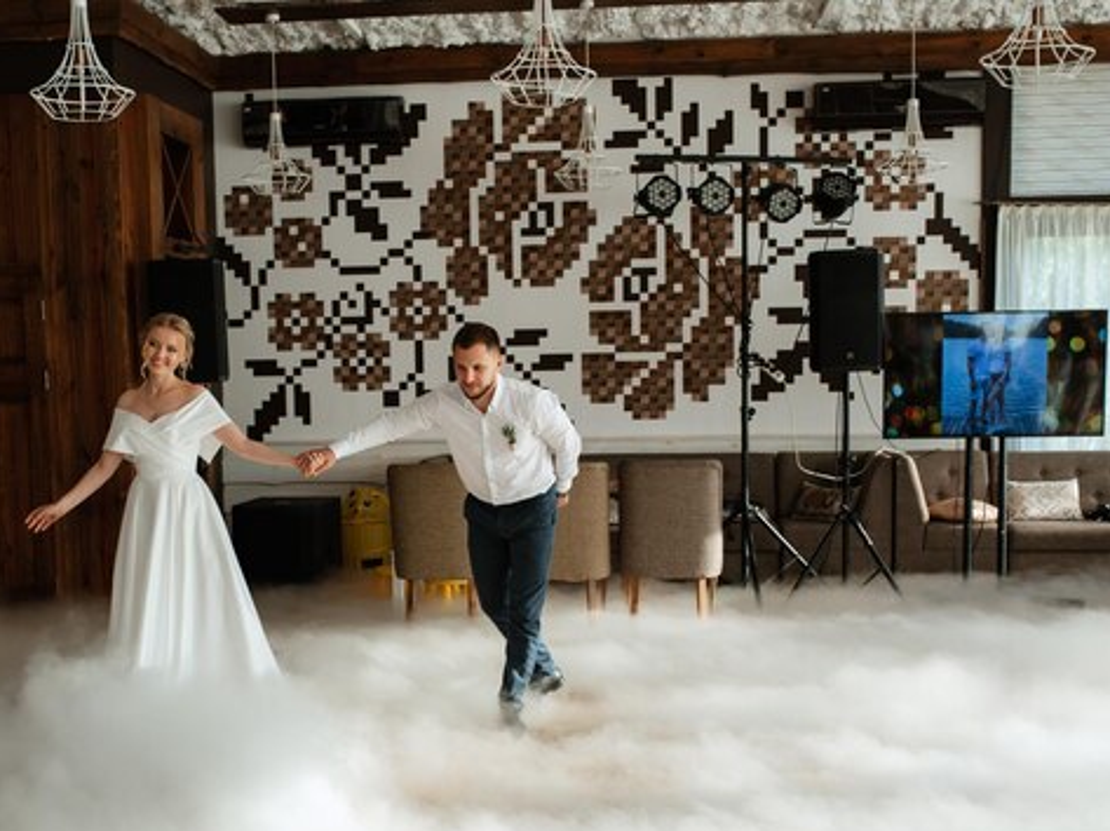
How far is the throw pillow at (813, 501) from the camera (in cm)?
767.6
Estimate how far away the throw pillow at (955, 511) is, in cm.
747.3
